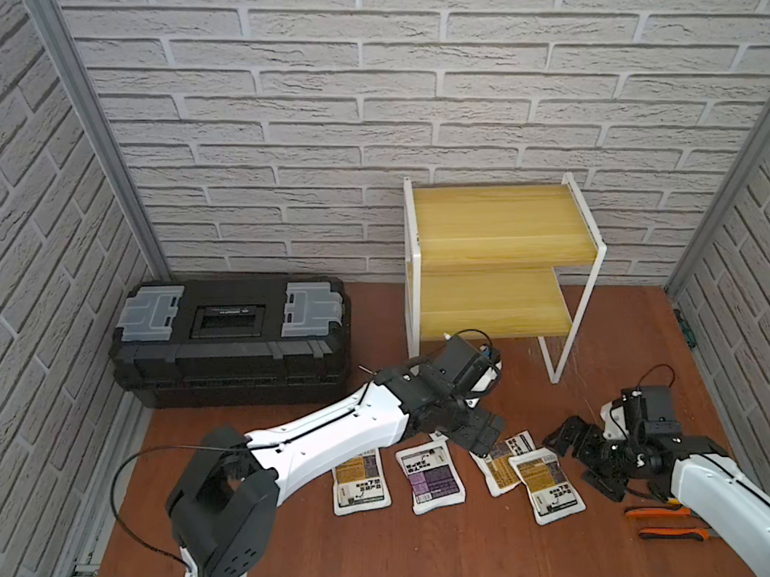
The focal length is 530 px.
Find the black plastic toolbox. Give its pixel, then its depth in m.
(177, 341), 0.904 m
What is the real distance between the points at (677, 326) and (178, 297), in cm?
104.7
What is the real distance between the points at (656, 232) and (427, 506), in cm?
77.4
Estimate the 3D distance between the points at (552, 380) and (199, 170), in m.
0.815
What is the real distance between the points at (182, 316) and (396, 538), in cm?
53.9
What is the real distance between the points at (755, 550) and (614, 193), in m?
0.772
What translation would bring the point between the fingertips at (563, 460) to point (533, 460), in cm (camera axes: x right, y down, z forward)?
-3.8, 1.1, 4.8
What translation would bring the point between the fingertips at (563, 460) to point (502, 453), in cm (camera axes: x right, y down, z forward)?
-9.0, 0.3, 6.6
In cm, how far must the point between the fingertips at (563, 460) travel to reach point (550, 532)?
12.0
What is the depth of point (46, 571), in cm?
85.2
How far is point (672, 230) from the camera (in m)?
1.138
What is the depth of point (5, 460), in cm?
74.5
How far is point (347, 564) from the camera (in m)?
0.849
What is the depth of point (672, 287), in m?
1.239
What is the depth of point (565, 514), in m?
0.895
